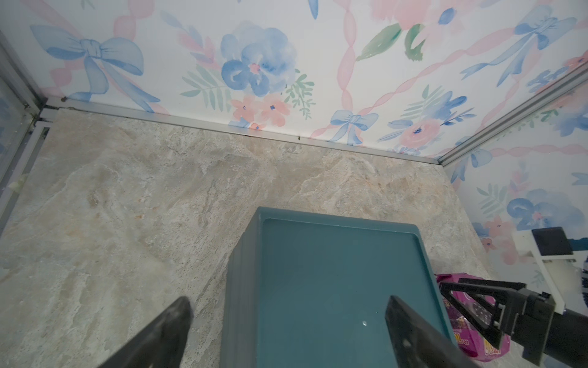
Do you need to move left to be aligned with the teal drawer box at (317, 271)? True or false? False
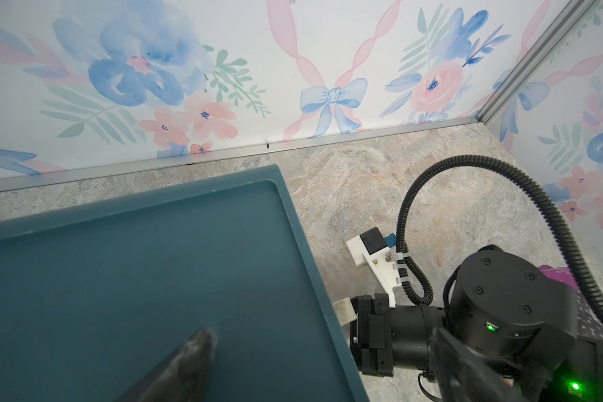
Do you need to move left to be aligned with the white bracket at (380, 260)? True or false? False
